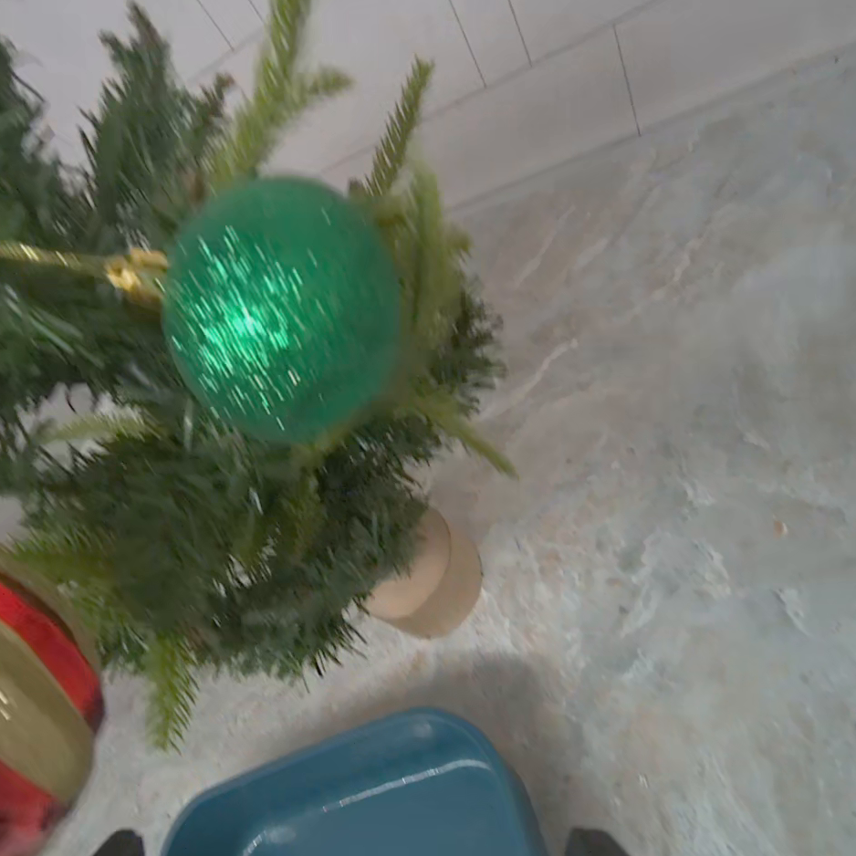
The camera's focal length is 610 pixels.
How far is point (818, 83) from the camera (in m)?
0.409
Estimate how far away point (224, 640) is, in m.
0.221
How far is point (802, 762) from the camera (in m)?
0.285
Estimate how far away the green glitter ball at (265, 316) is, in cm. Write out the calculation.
True span ≈ 5.5 cm
Edge pixels: (177, 361), (388, 255)
Span in pixels = √((388 - 177)² + (361 - 255)²) = 236 px
Depth = focal length · true span / span in pixels = 610 · 5.5 / 236 = 14.2 cm
